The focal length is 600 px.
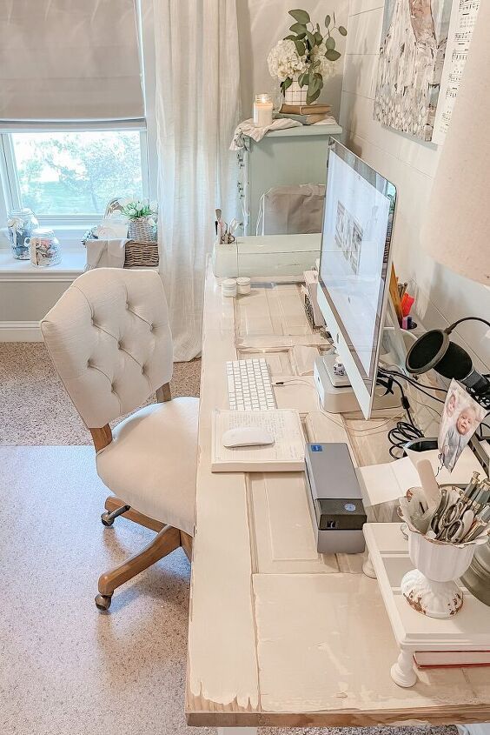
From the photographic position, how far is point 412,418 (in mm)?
1350

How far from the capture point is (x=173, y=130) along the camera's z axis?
2.83 meters

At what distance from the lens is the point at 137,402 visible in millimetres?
1809

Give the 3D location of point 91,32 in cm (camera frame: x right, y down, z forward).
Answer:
(-73, -160, 287)

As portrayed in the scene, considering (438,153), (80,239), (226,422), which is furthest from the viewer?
(80,239)

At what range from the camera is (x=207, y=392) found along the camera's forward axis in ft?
4.79

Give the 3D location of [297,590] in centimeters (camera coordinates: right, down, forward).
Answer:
(8, 34, 92)

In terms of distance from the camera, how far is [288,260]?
2129 mm

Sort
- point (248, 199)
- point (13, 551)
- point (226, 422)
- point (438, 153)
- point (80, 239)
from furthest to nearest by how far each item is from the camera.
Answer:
point (80, 239) > point (248, 199) > point (13, 551) > point (438, 153) > point (226, 422)

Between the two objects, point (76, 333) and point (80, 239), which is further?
point (80, 239)

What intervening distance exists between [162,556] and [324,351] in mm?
789

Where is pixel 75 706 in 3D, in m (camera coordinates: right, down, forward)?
(-0.43, 0.86, 1.52)

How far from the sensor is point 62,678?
1585mm

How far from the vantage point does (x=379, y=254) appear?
103 centimetres

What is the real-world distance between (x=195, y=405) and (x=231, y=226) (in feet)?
2.38

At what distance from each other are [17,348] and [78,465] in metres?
1.18

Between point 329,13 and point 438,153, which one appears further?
point 329,13

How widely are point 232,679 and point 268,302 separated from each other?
4.46 feet

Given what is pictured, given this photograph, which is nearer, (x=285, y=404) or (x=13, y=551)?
(x=285, y=404)

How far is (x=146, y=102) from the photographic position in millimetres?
3043

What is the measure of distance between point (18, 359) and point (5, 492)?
1.10 m

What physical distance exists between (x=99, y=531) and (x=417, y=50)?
5.83 ft

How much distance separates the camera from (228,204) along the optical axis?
9.93 feet
